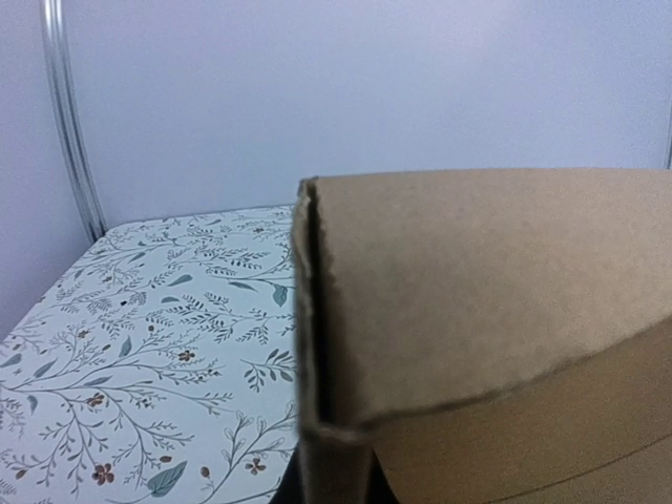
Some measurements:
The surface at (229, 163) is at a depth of 0.548m.
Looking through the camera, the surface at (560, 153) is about 0.547m away.
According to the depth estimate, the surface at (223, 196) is 0.573m from the camera.
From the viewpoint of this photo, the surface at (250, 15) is 0.444m away.
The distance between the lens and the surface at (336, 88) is 0.501m.
